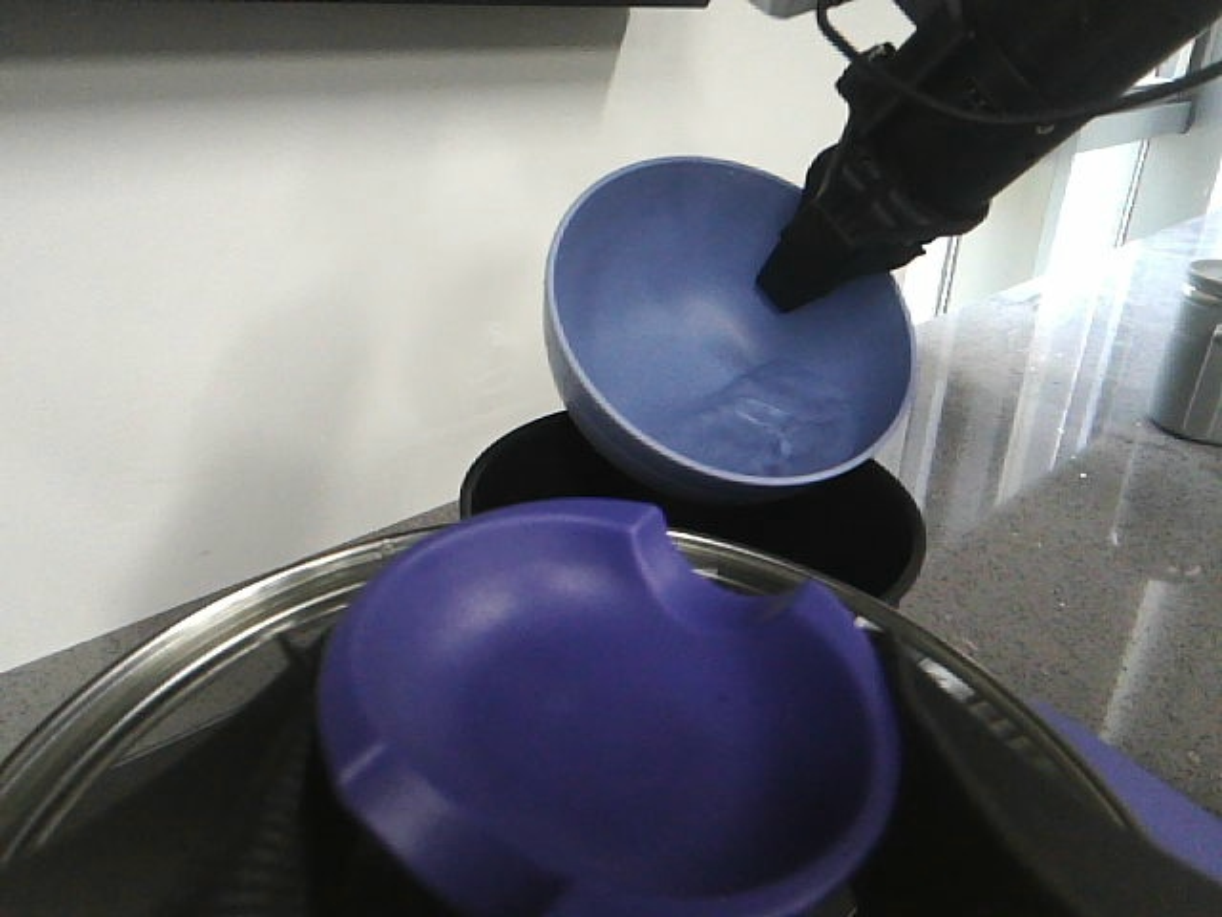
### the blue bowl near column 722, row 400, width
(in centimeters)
14.6 cm.

